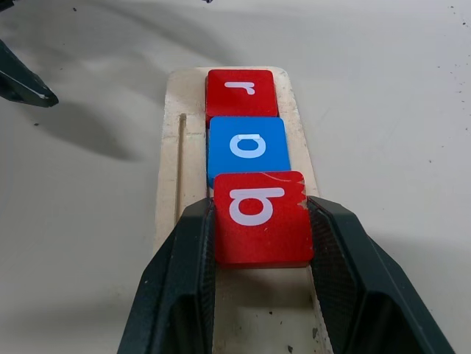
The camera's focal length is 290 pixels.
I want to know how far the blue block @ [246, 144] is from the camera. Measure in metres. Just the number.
0.114
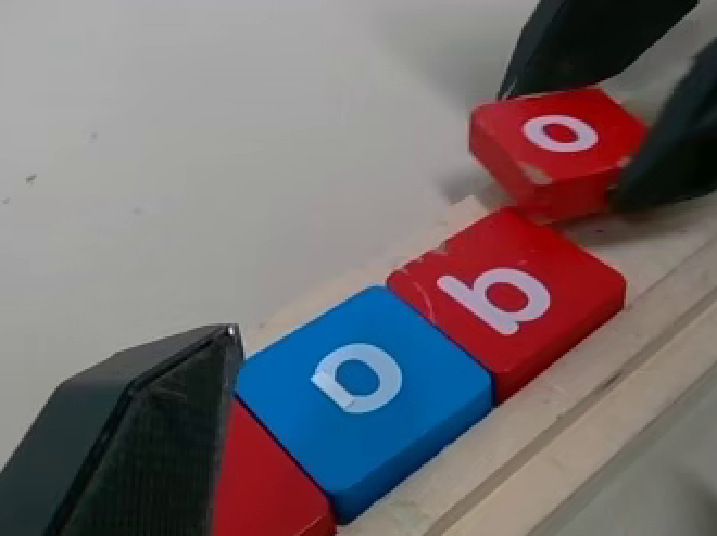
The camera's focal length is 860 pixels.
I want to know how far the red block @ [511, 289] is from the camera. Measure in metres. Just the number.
0.147
